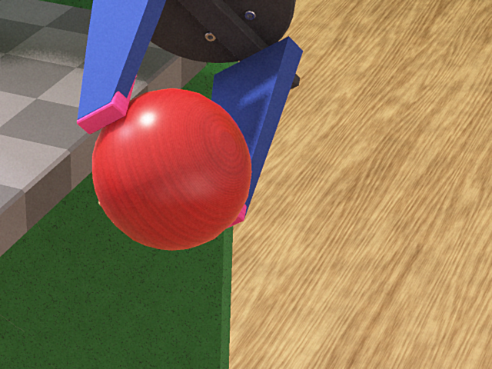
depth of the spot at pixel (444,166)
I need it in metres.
2.53 m
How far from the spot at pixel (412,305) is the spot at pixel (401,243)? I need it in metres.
0.18 m
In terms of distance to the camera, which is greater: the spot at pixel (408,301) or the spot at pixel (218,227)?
the spot at pixel (408,301)
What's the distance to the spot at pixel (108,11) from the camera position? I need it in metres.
0.54 m
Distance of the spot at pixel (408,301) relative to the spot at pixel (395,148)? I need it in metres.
0.52 m
